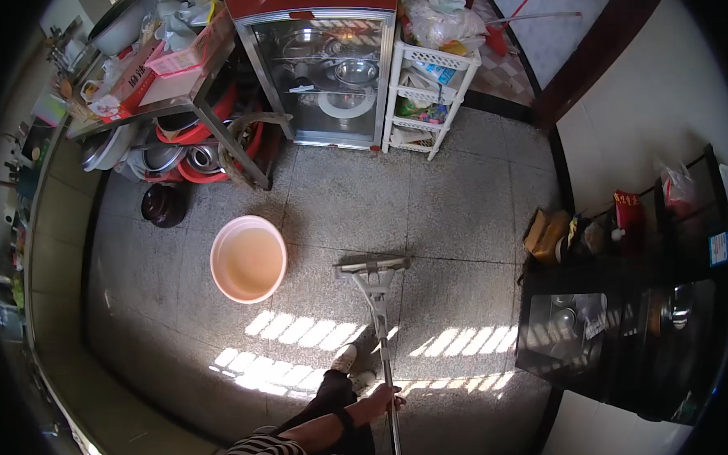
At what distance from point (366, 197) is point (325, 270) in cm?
40.6

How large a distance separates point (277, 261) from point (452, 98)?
37.12 inches

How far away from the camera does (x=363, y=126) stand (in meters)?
1.341

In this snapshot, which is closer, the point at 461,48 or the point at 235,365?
the point at 461,48

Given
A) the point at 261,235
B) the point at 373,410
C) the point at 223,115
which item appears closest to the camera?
the point at 373,410

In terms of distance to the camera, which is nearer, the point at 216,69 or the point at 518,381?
the point at 216,69

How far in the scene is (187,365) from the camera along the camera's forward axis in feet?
3.381

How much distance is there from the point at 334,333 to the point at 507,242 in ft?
3.265

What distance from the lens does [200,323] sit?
1.079 metres

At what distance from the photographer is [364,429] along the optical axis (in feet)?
1.799

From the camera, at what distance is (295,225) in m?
1.211

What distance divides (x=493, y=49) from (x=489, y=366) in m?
2.366

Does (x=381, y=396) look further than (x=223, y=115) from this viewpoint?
No

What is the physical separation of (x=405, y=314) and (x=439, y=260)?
1.010 feet

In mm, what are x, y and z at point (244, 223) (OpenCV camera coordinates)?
(-525, -15, 1027)

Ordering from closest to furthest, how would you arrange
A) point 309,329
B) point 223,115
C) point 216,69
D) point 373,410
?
point 373,410 < point 216,69 < point 223,115 < point 309,329

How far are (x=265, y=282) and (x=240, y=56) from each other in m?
0.930

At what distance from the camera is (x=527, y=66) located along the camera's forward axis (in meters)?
1.470

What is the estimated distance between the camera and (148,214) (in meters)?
0.974

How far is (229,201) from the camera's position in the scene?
1.238 metres

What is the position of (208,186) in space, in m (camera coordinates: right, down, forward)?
(-0.906, -0.233, 1.252)

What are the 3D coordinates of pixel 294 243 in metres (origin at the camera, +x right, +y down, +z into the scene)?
(-0.331, 0.076, 1.178)

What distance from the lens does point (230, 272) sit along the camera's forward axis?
0.980 meters
